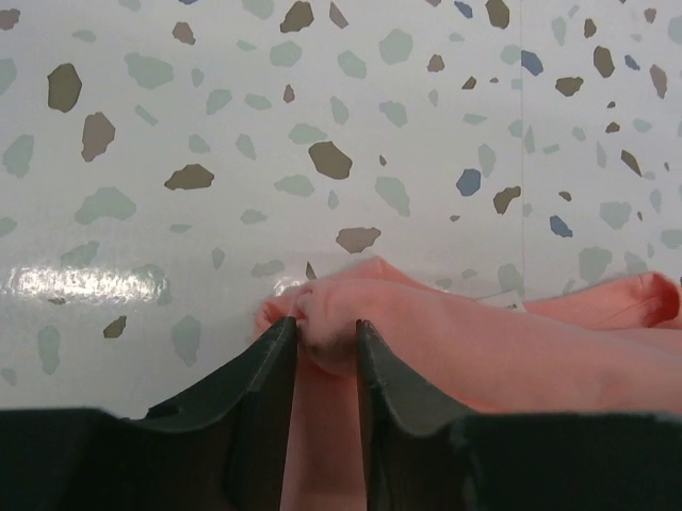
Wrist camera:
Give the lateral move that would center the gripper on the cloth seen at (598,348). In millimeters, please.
110 right
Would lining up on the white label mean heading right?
yes
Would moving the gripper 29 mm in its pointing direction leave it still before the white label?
yes
